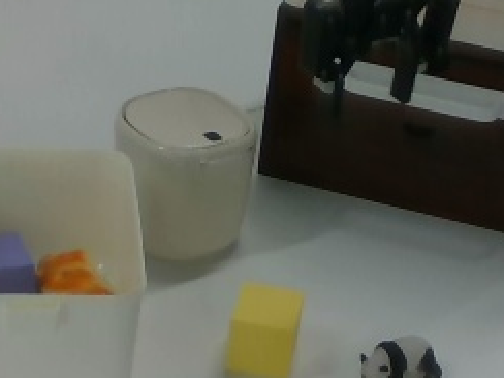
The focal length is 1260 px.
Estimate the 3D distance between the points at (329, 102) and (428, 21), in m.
0.115
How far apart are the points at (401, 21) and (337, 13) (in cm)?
6.3
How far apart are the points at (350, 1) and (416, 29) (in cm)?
6.8
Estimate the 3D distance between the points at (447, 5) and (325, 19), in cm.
12.3
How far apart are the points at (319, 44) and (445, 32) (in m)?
0.129
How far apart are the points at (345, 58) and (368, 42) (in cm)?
2.2
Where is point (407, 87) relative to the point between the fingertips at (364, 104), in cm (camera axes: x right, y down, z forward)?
3.7, -1.4, 0.3
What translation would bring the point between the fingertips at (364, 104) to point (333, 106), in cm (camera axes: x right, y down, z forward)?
-2.9, 0.5, -3.4
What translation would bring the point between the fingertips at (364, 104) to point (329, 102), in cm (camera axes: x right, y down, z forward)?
-3.3, 0.2, -3.3
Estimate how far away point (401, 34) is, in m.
1.029
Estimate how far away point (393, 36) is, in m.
1.026
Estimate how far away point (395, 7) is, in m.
1.008
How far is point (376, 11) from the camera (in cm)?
99.8
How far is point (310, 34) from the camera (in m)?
0.995
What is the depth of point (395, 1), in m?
1.005
